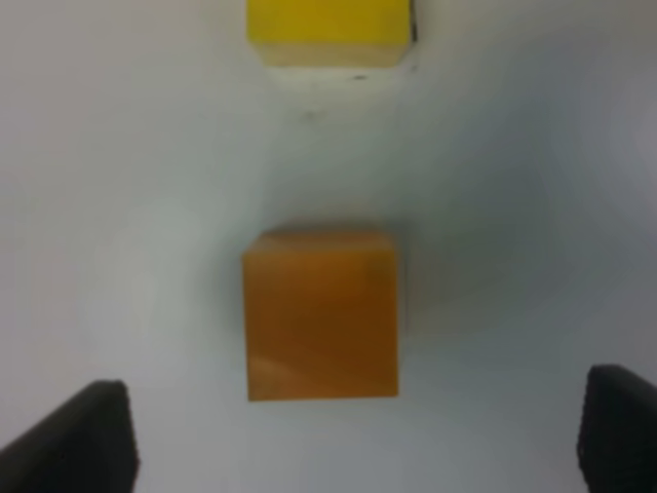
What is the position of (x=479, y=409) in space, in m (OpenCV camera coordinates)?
(0.051, 0.055, 0.214)

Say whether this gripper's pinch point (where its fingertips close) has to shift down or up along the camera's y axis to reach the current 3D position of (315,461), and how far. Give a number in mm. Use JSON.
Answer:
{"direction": "down", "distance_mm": 43}

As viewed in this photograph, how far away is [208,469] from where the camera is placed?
0.21m

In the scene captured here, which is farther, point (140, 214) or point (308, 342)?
point (140, 214)

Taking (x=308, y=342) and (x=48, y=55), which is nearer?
(x=308, y=342)

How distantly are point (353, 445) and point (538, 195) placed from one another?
0.10 m

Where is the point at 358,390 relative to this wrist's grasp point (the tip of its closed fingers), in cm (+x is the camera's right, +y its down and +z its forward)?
(0.5, 0.9, 4.8)

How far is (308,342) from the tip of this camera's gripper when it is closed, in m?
0.05

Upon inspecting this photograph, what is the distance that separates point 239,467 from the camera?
0.21 meters

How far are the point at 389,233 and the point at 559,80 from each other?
0.07m

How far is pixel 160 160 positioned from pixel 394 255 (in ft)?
0.28

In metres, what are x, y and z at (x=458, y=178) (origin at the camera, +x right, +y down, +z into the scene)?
(0.042, -0.023, 0.207)

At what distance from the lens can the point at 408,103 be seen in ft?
0.67

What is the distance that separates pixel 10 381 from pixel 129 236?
0.06 metres

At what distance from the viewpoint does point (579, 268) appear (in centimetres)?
21.0

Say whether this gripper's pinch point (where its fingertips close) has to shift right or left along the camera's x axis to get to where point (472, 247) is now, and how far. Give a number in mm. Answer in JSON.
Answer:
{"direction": "right", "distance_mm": 45}

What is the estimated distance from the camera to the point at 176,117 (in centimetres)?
20.2

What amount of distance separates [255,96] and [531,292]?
0.368ft

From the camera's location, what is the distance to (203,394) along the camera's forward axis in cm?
21.1

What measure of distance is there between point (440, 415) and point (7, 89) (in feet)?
0.58

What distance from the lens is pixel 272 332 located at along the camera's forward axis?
0.17 metres

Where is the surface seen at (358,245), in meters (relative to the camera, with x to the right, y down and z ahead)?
(0.008, 0.000, 0.173)

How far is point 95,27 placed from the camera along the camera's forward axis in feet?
0.65

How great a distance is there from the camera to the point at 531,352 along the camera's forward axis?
0.699 feet
